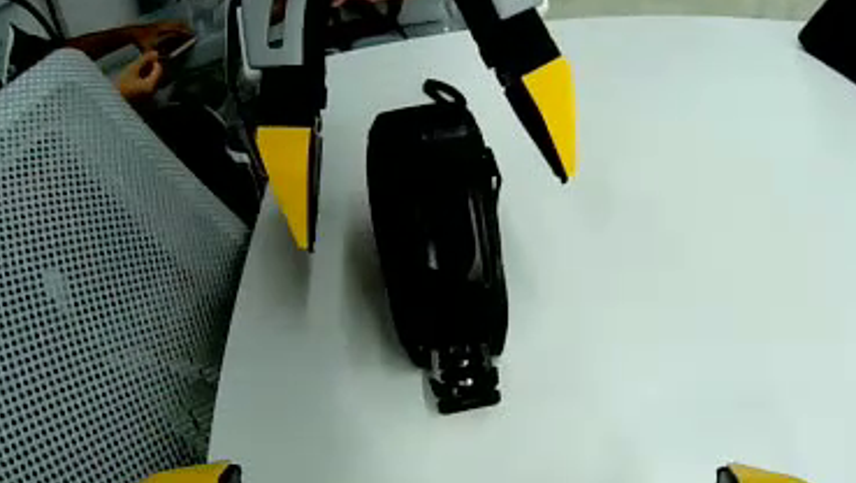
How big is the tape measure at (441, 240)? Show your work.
True size ≈ 11.7 cm
Endpoints: (423, 106), (464, 410)
Size in the image = √((464 - 423)² + (410 - 106)²) = 307 px
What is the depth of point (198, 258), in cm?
24.2
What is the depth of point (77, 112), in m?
0.185
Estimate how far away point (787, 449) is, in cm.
14.7
